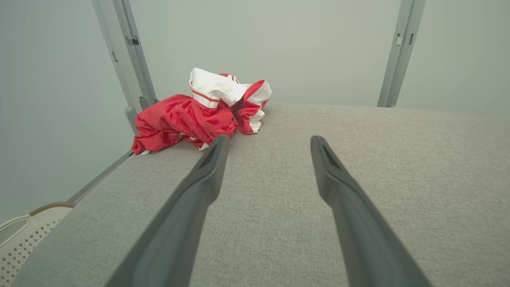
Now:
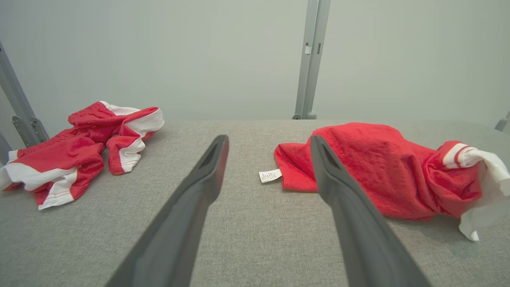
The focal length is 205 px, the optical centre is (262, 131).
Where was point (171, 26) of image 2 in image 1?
[268, 22]
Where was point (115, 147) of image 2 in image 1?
[246, 115]
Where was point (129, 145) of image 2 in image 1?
[255, 113]
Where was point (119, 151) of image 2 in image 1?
[249, 118]
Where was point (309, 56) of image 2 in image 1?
[399, 46]
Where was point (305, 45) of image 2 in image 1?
[396, 35]
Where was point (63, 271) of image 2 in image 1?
[229, 189]
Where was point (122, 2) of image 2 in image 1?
[231, 3]
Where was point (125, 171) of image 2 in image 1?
[254, 132]
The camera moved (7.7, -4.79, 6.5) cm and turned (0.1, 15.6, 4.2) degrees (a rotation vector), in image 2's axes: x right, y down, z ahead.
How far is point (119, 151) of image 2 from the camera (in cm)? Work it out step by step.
Match in image 1: (249, 118)
Lens distortion: small
Corrected for the turn = (249, 118) rotated by (-0.1, -15.6, -4.2) degrees = (190, 121)
Shift in x = 190 − 119 = 71 px
Pixels from centre = 190 − 262 = -72 px
Depth = (focal length × move right − pixels from centre × move ahead) ÷ shift = (205 × 7.7 − (-72) × 6.5) ÷ 71 = (1578.5 − (-468)) ÷ 71 = 2046.5 ÷ 71 = 28.8 cm
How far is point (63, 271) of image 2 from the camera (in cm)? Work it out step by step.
Match in image 1: (229, 189)
Lens distortion: too large to triangulate
Estimated depth ≈ 17.2 cm
